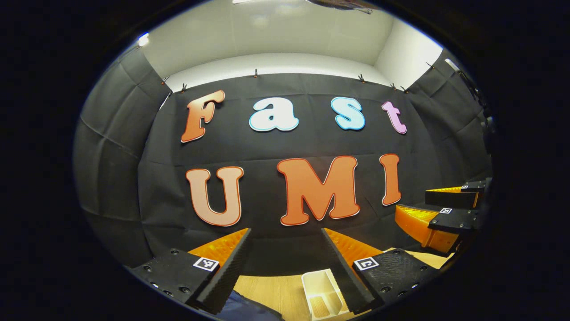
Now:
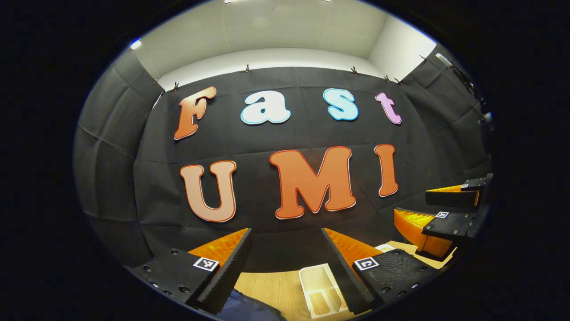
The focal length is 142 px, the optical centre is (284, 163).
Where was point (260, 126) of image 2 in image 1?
[268, 133]
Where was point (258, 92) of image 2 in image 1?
[266, 98]
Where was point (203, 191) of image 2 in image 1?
[208, 195]
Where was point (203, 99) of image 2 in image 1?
[211, 102]
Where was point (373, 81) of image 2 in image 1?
[380, 89]
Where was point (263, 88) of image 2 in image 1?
[272, 95]
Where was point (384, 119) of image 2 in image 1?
[390, 128]
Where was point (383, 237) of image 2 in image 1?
[384, 245]
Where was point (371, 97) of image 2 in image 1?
[377, 106]
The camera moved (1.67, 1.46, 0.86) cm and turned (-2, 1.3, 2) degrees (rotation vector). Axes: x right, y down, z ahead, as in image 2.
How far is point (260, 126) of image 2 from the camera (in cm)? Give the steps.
Match in image 1: (268, 133)
Lens distortion: too large to triangulate
Depth ≈ 60.6 cm
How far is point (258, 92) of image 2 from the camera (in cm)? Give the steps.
Match in image 1: (266, 98)
Lens distortion: too large to triangulate
Depth ≈ 66.3 cm
